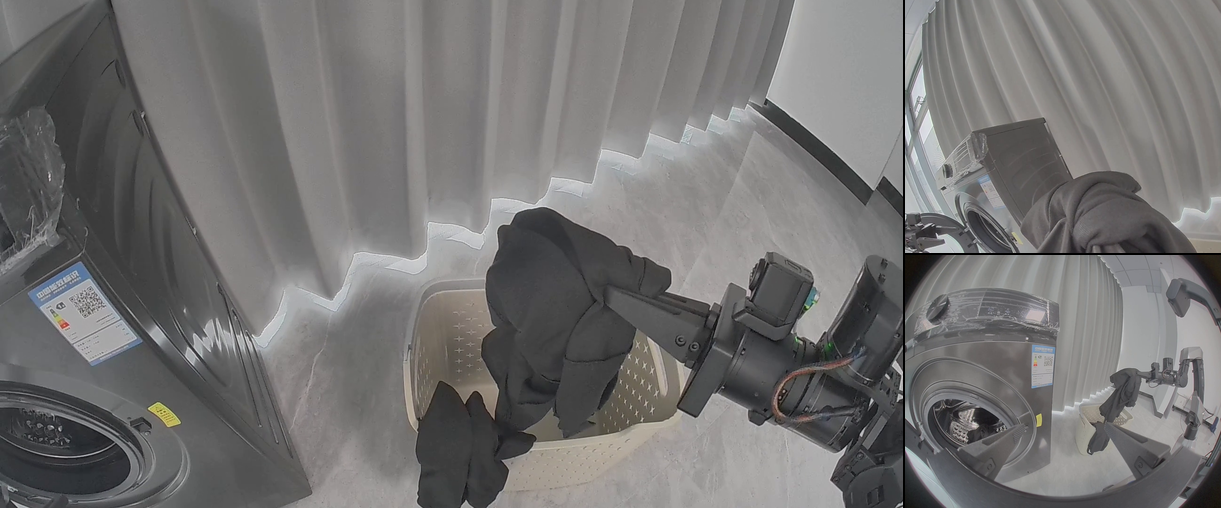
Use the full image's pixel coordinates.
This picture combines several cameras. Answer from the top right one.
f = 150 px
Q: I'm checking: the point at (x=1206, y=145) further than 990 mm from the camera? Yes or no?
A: No
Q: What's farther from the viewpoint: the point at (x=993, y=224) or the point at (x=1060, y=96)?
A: point at (x=1060, y=96)
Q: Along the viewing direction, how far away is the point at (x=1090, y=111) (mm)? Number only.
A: 657
